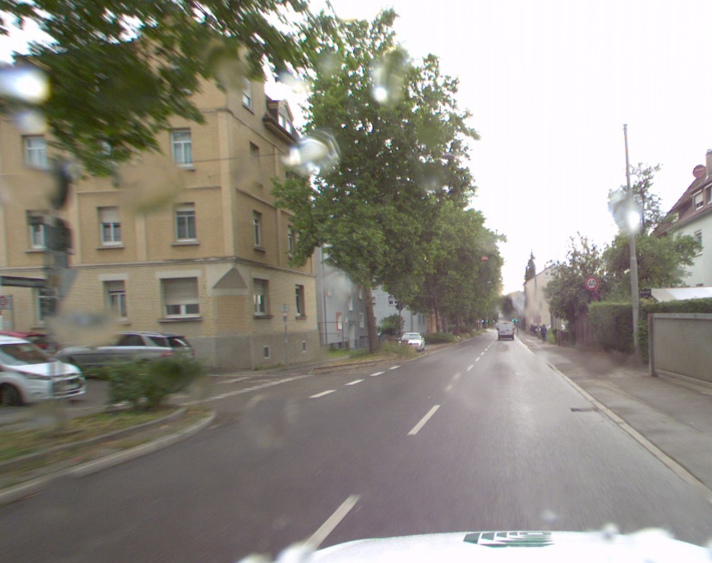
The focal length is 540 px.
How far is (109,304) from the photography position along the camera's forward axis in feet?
90.8

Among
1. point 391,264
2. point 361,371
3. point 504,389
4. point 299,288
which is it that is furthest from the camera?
point 299,288

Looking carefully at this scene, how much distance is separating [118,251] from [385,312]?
156 ft

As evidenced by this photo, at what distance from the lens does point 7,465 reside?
21.9 ft

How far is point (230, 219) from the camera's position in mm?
25902

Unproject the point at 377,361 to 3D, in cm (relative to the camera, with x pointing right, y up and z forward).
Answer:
(111, -365, 2518)

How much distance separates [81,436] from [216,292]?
60.9 ft

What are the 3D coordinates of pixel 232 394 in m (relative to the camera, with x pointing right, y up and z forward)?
(-3.31, -3.22, 16.53)

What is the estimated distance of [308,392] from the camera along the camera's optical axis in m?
15.0

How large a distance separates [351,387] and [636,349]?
10.0m

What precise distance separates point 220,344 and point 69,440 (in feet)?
60.2

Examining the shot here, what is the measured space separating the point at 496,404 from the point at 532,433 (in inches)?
125

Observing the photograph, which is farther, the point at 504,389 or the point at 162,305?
the point at 162,305

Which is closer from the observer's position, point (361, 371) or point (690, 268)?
point (361, 371)

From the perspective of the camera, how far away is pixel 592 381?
13359 mm

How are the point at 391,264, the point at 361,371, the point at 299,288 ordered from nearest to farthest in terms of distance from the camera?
the point at 361,371 < the point at 391,264 < the point at 299,288

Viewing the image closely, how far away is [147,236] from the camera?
2695 cm

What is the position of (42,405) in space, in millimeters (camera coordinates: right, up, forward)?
(-8029, -3374, 16902)

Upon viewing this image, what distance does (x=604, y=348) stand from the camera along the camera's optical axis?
805 inches

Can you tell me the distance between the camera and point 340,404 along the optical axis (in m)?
11.8

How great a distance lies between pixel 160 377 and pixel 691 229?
27.4 meters

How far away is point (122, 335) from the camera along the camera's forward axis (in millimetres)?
22809

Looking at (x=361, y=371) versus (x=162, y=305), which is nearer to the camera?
(x=361, y=371)
